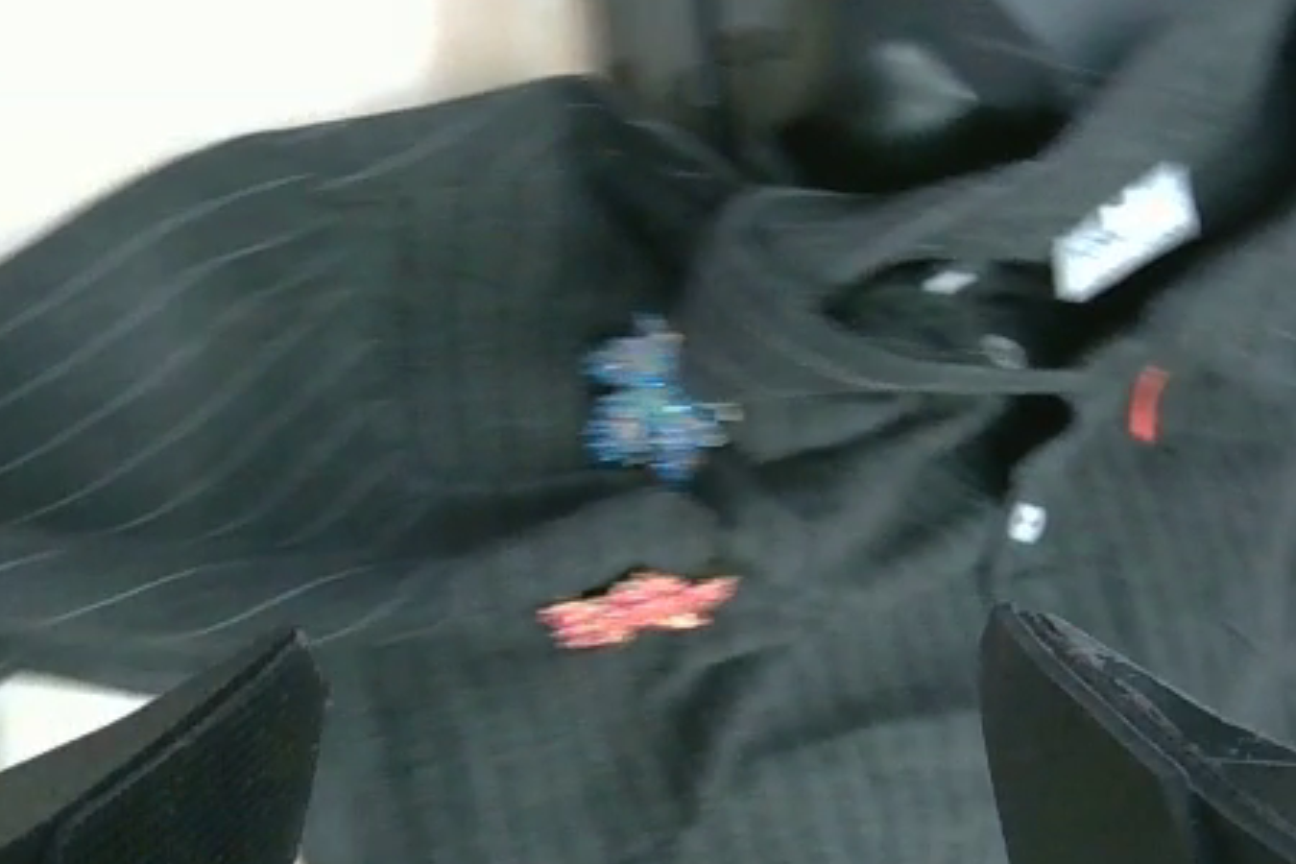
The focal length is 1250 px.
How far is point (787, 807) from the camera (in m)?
0.321
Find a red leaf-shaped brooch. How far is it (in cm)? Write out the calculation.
Location: (637, 614)
Edges: (541, 624), (739, 586)
Apparent span = √((739 - 541)² + (624 - 586)²) = 202 px
Physical span ≈ 4.8 cm
Distance = focal length · physical span / apparent span = 1250 · 4.8 / 202 = 29.7 cm
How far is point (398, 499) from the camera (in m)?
0.280
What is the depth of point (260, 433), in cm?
26.5
